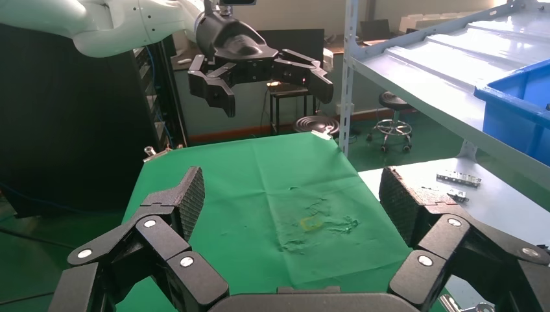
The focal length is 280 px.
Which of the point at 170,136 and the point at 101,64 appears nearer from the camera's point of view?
the point at 101,64

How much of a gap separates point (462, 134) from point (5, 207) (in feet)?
9.400

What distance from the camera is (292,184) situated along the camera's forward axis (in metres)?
0.744

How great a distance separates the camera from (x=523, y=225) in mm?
723

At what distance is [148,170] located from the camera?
826 mm

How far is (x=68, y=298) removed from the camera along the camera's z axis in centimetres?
7.1

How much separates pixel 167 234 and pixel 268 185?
2.135ft

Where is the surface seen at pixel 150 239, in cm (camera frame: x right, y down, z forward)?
(-4.2, 2.6, 9.3)

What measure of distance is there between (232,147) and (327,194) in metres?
0.361

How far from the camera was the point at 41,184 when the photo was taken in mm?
1826

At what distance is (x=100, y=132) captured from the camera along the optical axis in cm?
173.6

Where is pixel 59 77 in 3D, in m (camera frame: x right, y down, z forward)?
(-1.198, -0.448, 1.542)

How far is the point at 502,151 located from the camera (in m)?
0.332

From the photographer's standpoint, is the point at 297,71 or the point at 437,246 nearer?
the point at 437,246

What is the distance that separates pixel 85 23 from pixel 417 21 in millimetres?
3122

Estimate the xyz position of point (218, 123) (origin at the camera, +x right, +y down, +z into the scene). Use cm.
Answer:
(-58.9, -36.5, 287.7)

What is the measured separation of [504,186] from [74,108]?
2072 millimetres

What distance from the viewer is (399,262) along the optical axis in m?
0.534

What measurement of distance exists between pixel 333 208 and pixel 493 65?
0.432 meters

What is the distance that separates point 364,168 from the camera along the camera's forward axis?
235.7 centimetres

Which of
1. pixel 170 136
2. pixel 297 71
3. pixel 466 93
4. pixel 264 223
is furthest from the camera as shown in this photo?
pixel 170 136

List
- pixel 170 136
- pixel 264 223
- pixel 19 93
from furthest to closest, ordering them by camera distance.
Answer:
pixel 170 136, pixel 19 93, pixel 264 223

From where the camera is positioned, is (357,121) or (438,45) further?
(357,121)
